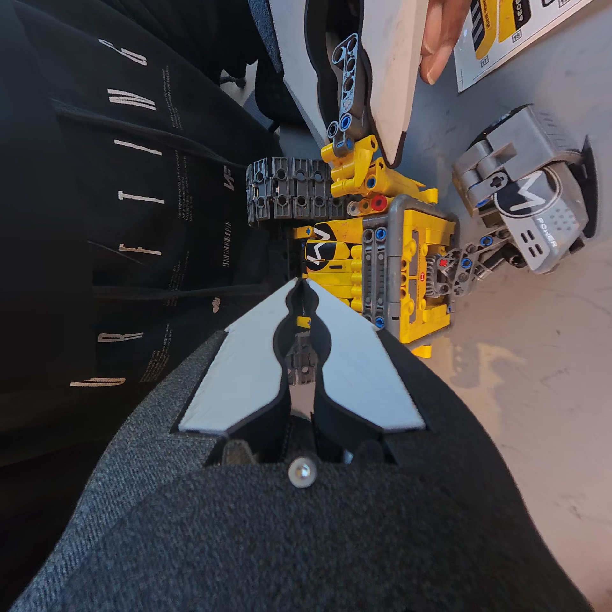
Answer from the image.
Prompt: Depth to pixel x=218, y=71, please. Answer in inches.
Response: ~13.4 inches.

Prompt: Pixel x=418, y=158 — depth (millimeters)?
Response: ~213 millimeters.

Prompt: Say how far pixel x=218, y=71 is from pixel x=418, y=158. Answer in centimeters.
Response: ~30.9 centimeters.

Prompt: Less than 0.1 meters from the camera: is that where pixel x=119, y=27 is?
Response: No.

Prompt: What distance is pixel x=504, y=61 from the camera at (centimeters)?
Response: ~16.6 centimeters.

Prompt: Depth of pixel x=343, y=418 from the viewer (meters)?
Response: ~0.068 meters.

